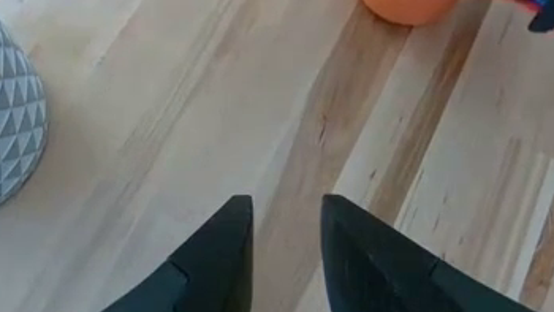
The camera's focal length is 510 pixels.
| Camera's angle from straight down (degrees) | 17 |
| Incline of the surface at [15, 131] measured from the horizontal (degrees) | 88 |
